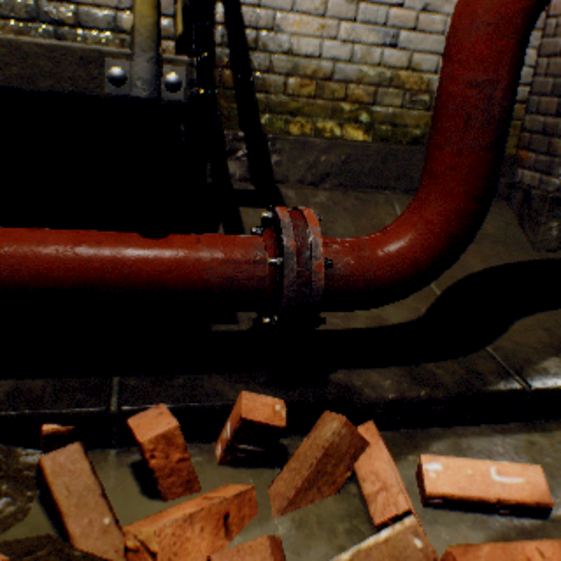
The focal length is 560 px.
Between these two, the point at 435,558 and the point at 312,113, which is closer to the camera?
the point at 435,558

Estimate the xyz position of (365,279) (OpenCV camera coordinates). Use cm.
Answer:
(24, 0, 158)

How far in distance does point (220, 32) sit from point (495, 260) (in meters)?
1.65

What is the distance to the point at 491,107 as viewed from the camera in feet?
4.83

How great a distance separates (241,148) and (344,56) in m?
0.68

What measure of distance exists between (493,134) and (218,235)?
0.80m

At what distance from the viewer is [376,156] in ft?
9.19

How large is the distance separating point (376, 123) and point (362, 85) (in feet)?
0.68

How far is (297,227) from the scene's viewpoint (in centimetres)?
150

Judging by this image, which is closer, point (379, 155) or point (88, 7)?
point (88, 7)

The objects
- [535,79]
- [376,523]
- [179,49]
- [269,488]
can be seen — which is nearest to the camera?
[376,523]

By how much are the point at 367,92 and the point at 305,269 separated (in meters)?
1.66

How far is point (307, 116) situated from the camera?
277 cm

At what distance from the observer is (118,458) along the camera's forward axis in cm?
148

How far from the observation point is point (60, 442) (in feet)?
4.83

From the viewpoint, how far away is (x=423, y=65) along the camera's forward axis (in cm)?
279

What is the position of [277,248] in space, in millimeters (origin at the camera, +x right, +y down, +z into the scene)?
(-3, -89, 1507)

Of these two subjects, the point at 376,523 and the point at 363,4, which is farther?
the point at 363,4

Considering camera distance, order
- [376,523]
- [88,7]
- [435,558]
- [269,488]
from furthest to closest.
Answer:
[88,7] > [269,488] > [376,523] > [435,558]

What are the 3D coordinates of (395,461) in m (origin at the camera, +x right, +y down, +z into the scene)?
(0.32, 0.50, 1.55)

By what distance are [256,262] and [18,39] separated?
2.42 feet

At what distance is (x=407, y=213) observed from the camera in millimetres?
1645

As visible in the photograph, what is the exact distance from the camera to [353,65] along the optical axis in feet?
8.94
